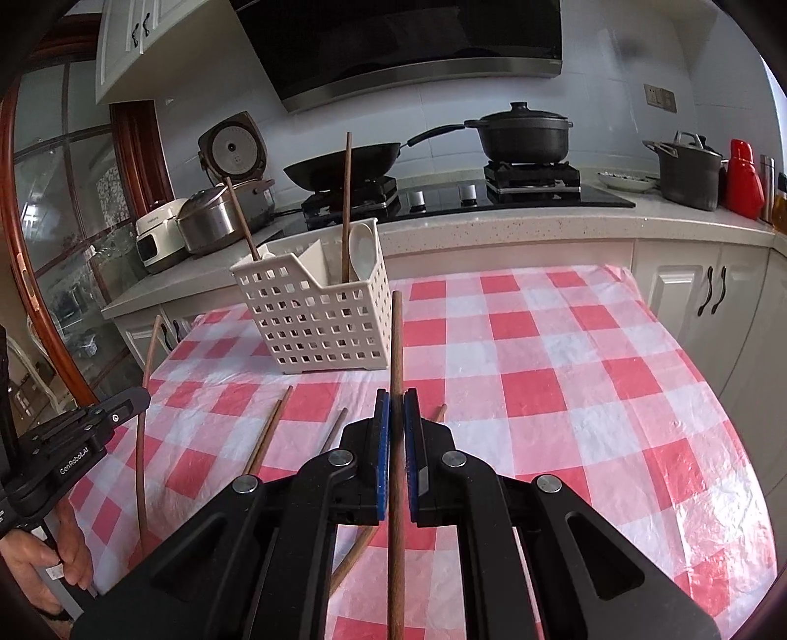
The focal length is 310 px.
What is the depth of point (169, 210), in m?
0.805
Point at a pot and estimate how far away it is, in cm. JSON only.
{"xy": [209, 225], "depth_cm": 73.8}
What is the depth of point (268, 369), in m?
0.382
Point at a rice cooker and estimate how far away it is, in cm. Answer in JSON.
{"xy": [160, 240], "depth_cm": 79.8}
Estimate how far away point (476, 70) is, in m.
0.666
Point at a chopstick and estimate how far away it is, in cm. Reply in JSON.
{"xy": [345, 249], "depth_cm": 33.5}
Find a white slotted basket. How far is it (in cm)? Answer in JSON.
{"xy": [313, 327], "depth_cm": 31.6}
